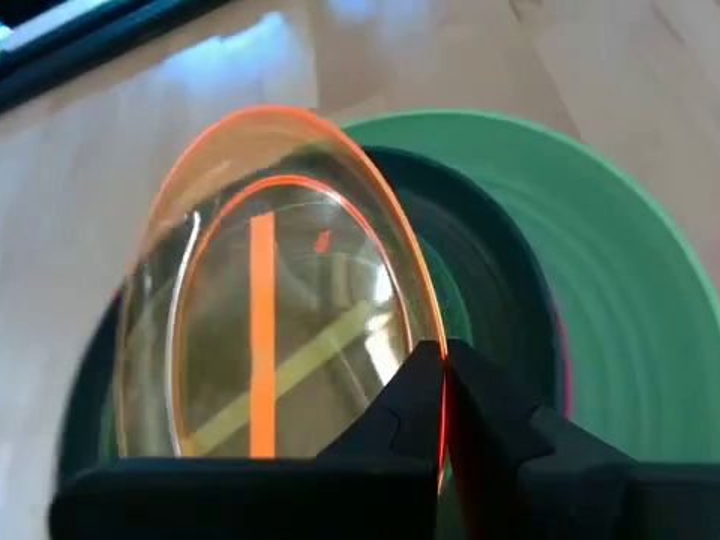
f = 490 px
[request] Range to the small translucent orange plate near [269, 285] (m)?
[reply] 0.153 metres
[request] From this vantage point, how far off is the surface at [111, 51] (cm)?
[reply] 47.6 centimetres
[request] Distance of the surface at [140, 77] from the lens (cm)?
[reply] 44.4 centimetres
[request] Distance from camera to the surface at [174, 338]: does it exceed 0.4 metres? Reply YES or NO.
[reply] NO
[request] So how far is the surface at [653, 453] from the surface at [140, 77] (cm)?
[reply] 47.3 centimetres
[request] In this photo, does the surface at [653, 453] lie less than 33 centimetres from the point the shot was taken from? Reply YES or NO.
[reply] YES
